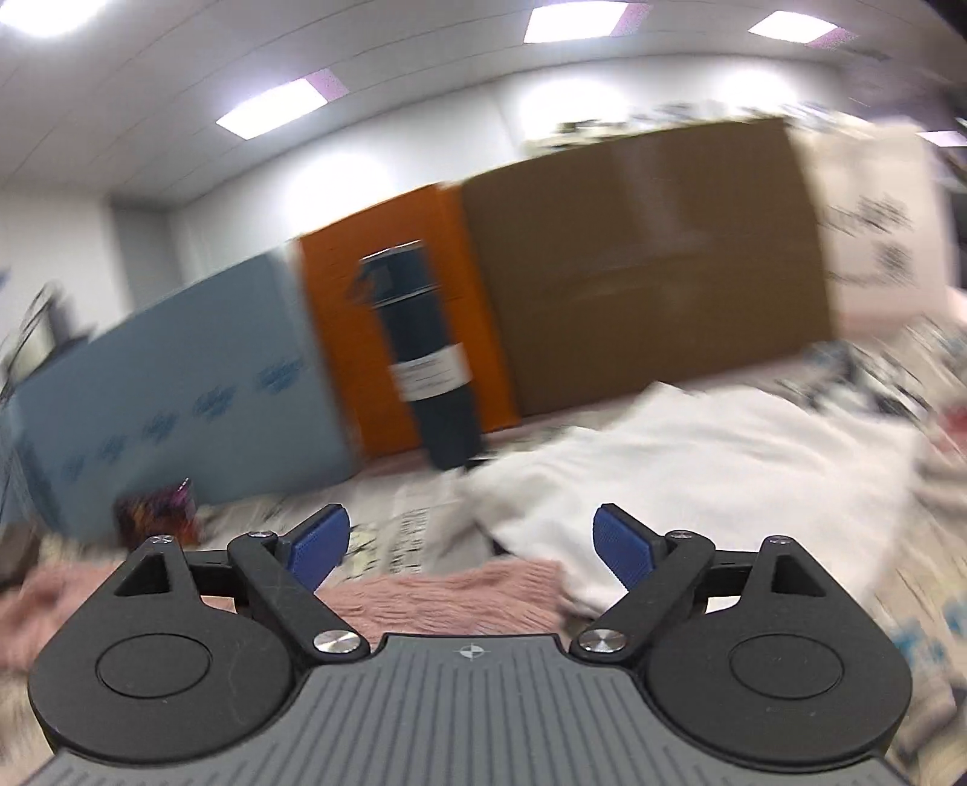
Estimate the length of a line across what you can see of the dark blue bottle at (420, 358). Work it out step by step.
Real size ~ 7.2 cm
Opposite edges: (390, 369), (460, 345)
Size in the image = sqrt((460 - 390)**2 + (369 - 345)**2) = 74 px
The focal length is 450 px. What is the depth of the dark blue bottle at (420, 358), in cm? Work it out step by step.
Distance = focal length * real size / size in the image = 450 * 7.2 / 74 = 43.8 cm
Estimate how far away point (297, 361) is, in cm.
46.6
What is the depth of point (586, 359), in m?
0.483
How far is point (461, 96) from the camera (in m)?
3.363
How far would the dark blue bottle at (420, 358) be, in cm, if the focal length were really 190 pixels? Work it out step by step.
Distance = focal length * real size / size in the image = 190 * 7.2 / 74 = 18.5 cm
